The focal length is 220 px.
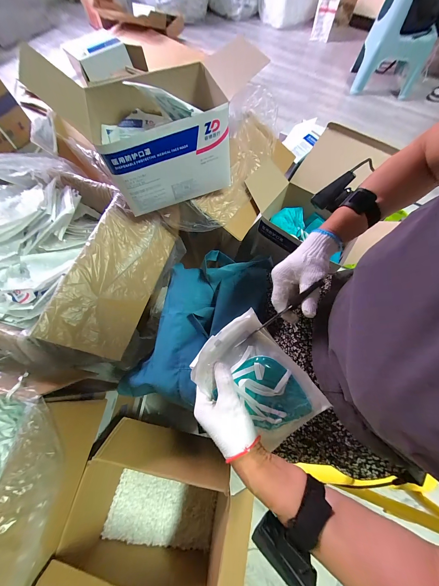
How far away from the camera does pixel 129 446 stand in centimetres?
55.8

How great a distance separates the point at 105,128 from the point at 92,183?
0.479ft

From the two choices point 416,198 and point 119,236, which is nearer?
point 416,198

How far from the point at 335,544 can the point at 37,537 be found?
0.53m

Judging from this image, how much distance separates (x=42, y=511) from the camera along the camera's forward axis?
39.4cm

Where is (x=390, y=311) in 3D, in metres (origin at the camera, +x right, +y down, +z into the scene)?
(0.159, 0.018, 0.201)

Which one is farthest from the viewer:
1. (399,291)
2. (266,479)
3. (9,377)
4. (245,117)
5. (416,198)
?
(245,117)

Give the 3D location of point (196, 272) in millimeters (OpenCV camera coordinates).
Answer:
(-59, -52, 549)

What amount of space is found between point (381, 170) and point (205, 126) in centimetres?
32.3

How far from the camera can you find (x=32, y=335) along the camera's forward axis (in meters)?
0.44

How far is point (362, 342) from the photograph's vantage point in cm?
22.7

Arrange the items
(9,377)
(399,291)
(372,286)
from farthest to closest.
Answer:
(9,377)
(372,286)
(399,291)

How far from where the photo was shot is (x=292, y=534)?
233mm

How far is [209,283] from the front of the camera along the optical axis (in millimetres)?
516

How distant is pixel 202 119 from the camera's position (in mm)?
408

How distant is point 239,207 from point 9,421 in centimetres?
72.8

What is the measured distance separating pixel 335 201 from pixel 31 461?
70.1cm

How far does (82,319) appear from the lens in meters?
0.48

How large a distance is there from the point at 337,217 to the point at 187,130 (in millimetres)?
321

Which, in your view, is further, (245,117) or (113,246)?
(245,117)

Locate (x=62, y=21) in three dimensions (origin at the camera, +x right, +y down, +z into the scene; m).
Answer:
(-1.162, -2.010, 1.600)

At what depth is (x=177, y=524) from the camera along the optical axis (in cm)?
68.8

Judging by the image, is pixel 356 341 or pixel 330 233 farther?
pixel 330 233
